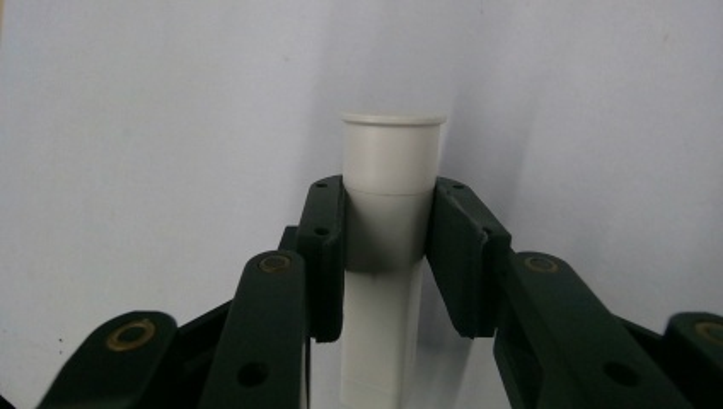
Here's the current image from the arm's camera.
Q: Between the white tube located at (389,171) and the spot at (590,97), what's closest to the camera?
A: white tube located at (389,171)
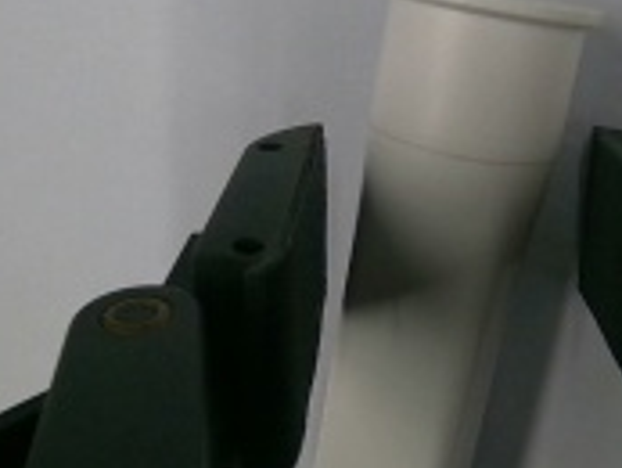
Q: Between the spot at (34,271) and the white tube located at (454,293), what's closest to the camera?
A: white tube located at (454,293)
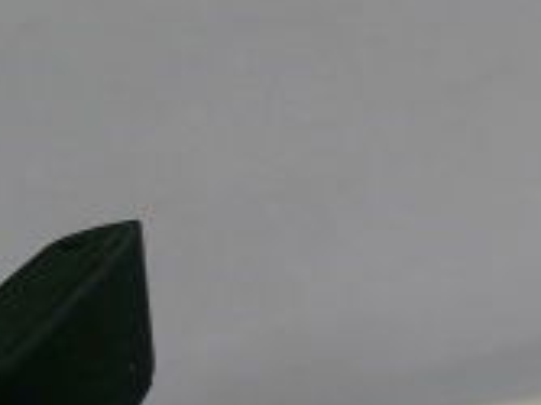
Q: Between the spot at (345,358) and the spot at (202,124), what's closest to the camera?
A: spot at (345,358)
